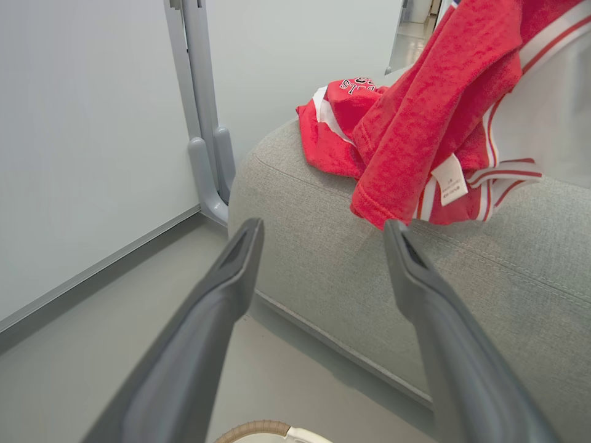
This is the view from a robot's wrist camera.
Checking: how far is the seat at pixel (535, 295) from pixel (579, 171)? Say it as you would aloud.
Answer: Twelve centimetres
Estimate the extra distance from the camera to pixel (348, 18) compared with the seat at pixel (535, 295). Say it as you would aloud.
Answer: Sixty-two centimetres
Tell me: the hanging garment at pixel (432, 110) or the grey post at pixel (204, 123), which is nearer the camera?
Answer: The hanging garment
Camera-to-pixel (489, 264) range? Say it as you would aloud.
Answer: Twenty-seven centimetres
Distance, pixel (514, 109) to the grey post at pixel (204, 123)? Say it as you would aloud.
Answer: Fifty-seven centimetres
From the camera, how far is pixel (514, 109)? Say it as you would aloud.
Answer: Twenty centimetres
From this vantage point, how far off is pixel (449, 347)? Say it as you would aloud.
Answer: Six centimetres
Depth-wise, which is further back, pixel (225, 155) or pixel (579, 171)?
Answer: Pixel (225, 155)
